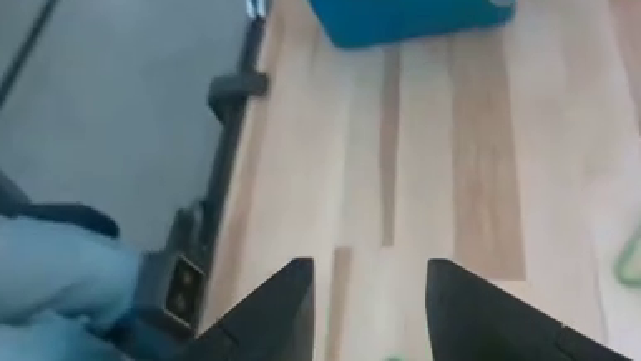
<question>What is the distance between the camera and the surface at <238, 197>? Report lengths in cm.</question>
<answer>45.2 cm</answer>
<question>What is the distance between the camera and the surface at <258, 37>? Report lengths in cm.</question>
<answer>55.2 cm</answer>
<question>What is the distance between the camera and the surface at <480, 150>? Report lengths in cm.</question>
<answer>41.6 cm</answer>
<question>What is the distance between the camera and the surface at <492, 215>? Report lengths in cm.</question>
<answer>38.6 cm</answer>
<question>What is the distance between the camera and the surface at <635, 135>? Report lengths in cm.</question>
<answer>39.0 cm</answer>
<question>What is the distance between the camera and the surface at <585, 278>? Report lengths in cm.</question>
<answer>34.7 cm</answer>
